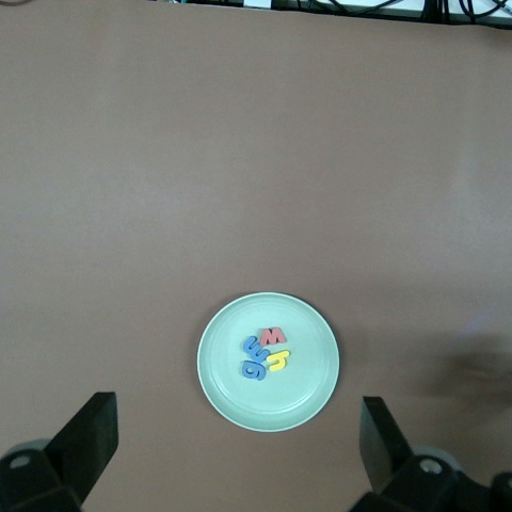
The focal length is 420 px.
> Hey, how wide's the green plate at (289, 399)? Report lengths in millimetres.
201 millimetres, roughly.
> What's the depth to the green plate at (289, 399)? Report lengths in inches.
Close to 23.6 inches.
